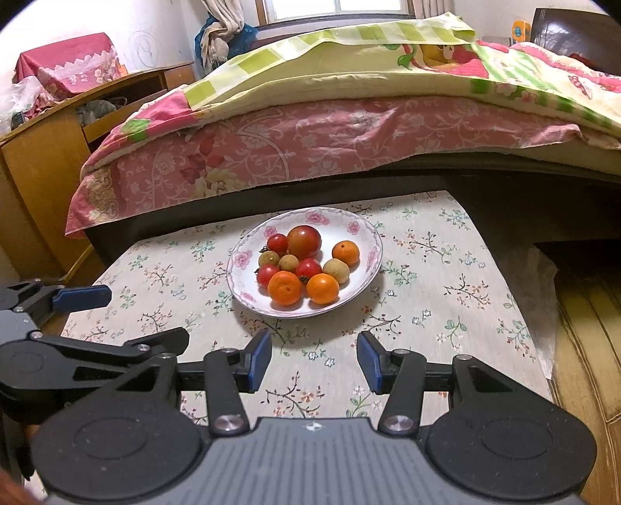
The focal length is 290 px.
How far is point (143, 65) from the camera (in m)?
1.409
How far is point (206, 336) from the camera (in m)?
0.300
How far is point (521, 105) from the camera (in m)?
0.310
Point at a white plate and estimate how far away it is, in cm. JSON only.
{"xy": [337, 225], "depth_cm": 36.9}
